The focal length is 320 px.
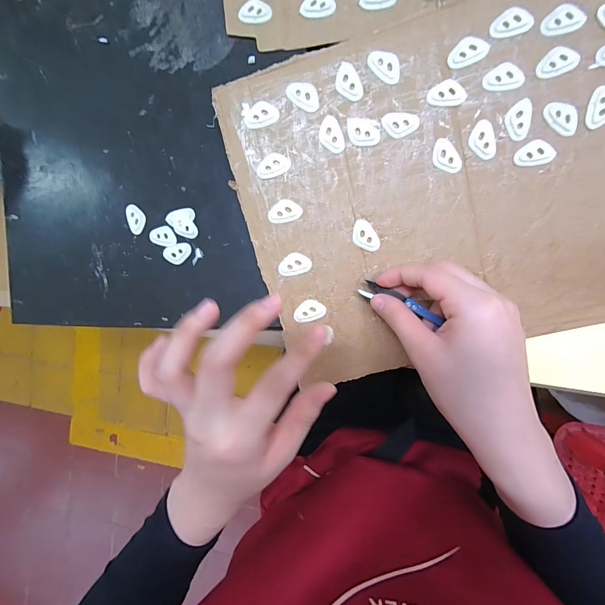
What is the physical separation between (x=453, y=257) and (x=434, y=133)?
91mm

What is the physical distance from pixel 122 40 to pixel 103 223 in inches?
6.19

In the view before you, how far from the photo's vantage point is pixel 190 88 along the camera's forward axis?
0.886 ft

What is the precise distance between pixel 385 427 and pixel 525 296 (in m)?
0.209

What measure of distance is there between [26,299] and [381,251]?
1.108ft

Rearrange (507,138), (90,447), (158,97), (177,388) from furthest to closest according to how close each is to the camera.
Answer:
(90,447) → (158,97) → (507,138) → (177,388)

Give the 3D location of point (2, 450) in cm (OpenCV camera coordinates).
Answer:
(-125.5, 62.1, 134.8)

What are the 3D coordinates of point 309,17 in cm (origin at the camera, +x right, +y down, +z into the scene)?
(0.5, -21.8, 24.7)

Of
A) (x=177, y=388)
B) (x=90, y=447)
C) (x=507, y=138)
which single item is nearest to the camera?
(x=177, y=388)

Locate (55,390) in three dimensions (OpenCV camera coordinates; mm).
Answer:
(-967, 346, 1260)

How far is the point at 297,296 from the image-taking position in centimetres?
26.2

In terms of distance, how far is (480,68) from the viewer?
8.64 inches

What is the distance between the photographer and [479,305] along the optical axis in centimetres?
18.5

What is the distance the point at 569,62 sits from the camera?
0.692ft

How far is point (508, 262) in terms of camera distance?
0.245 meters

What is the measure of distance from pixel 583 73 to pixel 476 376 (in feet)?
0.702

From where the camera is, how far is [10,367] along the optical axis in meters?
1.238

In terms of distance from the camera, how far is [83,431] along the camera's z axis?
122.3cm

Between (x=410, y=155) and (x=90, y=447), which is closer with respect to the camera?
(x=410, y=155)

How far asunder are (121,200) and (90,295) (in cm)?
9.1

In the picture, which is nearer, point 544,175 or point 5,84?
point 544,175

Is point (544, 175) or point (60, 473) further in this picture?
point (60, 473)

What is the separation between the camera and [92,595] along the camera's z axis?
0.267 m
